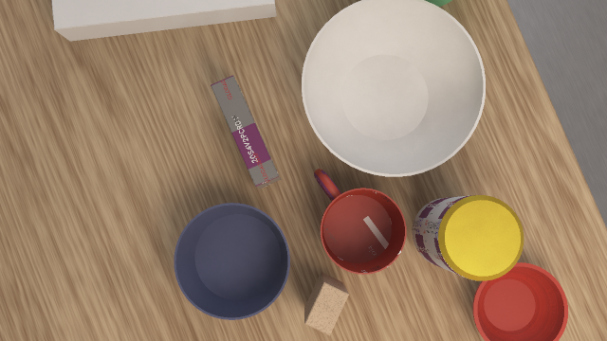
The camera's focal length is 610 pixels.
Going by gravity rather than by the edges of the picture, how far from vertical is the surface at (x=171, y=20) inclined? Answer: Approx. 1 degree
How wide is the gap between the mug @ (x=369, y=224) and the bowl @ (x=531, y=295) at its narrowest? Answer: Approx. 0.081 meters
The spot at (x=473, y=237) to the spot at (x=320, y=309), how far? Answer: Approx. 0.136 meters
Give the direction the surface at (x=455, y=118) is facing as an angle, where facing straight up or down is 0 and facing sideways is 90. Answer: Approx. 56 degrees
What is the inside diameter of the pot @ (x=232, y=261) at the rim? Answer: Approx. 0.098 meters
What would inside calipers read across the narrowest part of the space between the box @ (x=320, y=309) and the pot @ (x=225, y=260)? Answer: Approx. 0.027 meters
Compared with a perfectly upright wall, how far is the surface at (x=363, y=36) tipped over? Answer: Approx. 40 degrees
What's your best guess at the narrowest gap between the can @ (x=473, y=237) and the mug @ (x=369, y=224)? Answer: Approx. 0.015 meters
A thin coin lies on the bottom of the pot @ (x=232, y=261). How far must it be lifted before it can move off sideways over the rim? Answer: Approx. 0.047 meters
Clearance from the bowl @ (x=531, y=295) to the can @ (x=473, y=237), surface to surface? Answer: Approx. 0.015 meters
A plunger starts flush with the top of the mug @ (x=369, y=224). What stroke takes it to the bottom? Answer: Approx. 0.059 meters
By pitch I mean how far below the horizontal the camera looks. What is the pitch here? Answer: Approx. 86 degrees
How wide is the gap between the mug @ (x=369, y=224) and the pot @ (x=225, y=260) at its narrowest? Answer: Approx. 0.029 meters
